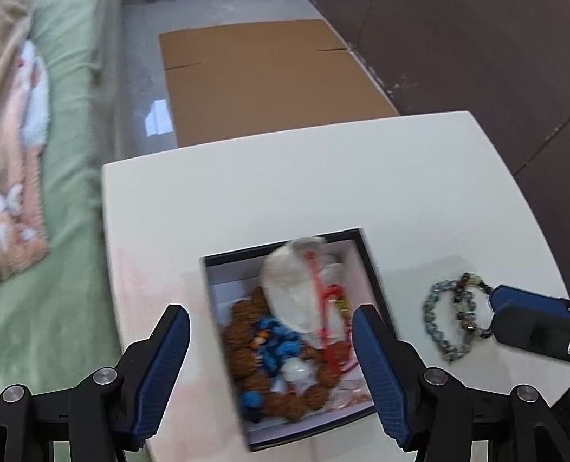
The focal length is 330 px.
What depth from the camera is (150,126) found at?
0.866 metres

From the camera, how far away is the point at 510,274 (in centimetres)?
29.3

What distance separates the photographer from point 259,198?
0.287m

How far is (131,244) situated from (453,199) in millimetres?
315

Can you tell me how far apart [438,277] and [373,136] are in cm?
16.3

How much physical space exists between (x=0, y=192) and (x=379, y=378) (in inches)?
12.89

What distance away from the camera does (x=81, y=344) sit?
0.213 meters

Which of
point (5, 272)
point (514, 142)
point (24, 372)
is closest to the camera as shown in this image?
point (24, 372)

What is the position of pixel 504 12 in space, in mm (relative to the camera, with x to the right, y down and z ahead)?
(519, -500, 523)

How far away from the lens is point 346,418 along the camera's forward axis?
0.171 m

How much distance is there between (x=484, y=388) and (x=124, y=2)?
1768 mm

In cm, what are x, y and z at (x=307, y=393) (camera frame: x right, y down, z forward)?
(1.7, 11.3, 21.3)

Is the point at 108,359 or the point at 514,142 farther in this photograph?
the point at 514,142

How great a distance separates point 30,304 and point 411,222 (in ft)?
1.148

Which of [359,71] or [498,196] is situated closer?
[498,196]

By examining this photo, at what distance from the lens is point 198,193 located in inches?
11.00

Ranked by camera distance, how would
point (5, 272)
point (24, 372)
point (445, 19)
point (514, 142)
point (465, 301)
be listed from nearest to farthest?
point (24, 372) → point (5, 272) → point (465, 301) → point (514, 142) → point (445, 19)

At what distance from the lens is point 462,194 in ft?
1.071

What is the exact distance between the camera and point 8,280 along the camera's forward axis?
0.700 ft

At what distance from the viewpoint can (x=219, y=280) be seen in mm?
228

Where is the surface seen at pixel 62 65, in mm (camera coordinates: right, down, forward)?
(-304, -228, 341)

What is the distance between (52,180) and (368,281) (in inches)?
11.75
